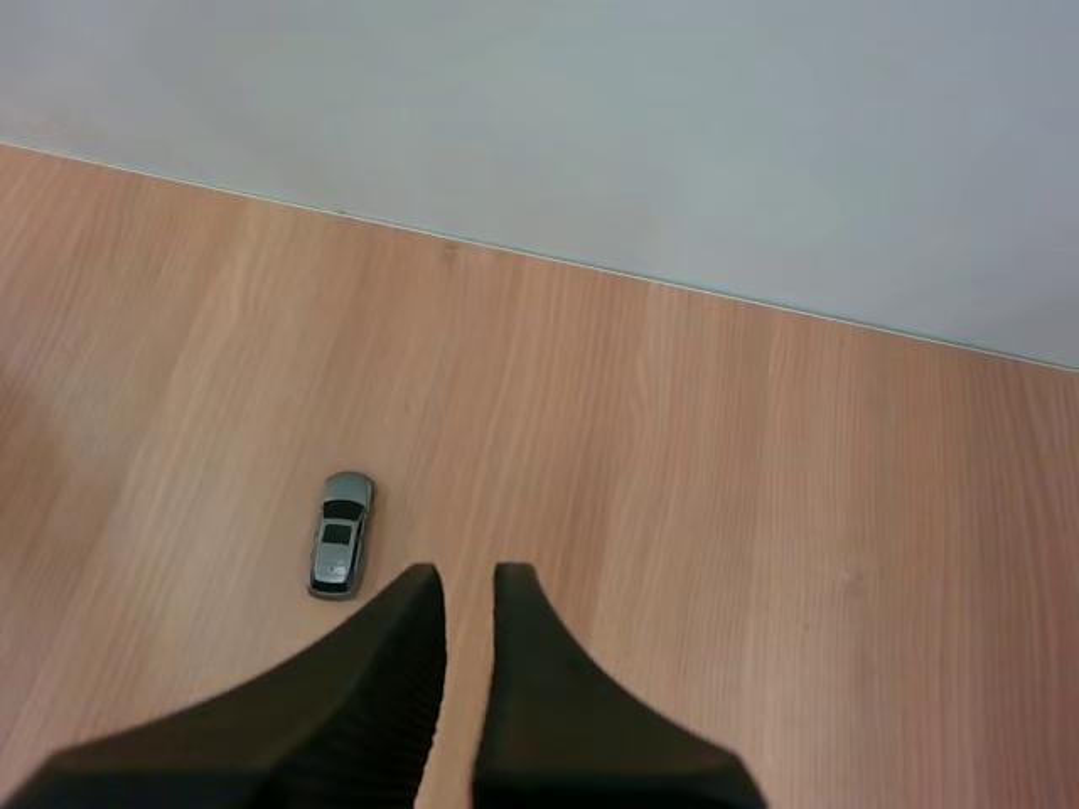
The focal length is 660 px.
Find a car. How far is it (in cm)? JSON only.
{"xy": [349, 489], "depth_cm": 35.1}
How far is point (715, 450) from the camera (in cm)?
39.1
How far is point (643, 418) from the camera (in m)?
0.395
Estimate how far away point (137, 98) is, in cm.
35.7
